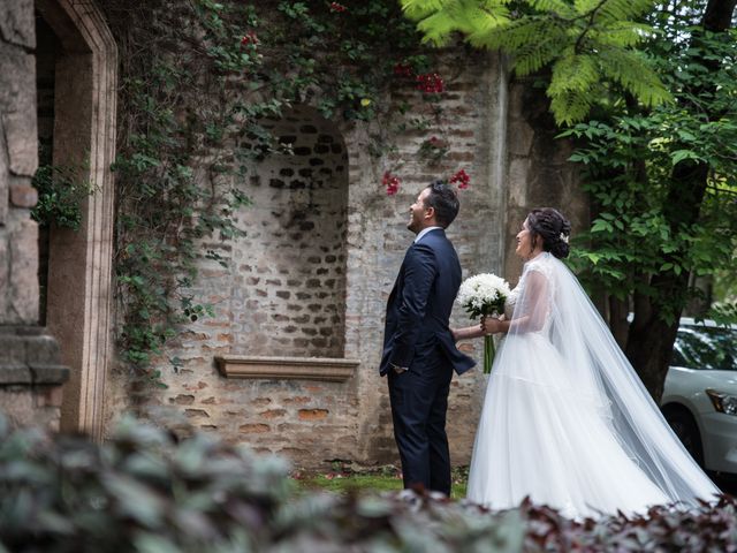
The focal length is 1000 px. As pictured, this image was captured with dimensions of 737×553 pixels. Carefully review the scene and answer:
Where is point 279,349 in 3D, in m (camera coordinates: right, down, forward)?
(-0.81, 0.66, 9.04)

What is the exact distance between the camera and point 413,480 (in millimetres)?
5973

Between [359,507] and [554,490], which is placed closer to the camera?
[359,507]

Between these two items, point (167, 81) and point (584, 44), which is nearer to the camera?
point (584, 44)

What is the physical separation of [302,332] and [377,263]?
1065 millimetres

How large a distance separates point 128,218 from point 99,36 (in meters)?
1.39

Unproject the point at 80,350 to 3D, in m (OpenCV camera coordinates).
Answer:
(-2.16, 0.56, 7.50)

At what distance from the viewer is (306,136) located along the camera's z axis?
918cm

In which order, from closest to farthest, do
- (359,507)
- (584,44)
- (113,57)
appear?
(359,507) → (584,44) → (113,57)

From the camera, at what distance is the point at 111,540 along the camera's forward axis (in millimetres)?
1781

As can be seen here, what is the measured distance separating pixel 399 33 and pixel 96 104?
2647 millimetres

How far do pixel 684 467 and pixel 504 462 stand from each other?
1.00 metres

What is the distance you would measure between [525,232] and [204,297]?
3159mm

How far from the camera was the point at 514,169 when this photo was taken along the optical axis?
29.4ft

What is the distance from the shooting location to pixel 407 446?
5.96m

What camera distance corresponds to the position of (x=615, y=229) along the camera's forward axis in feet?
28.6

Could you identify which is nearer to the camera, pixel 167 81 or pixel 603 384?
pixel 603 384

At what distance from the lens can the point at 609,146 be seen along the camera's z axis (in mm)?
8625

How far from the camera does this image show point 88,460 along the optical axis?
6.52 feet

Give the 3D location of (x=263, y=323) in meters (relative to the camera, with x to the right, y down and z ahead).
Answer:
(-0.95, 0.42, 9.01)

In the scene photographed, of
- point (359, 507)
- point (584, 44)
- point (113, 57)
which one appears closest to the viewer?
point (359, 507)

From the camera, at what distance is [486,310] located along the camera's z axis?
6.29m

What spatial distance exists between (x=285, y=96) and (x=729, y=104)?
373 cm
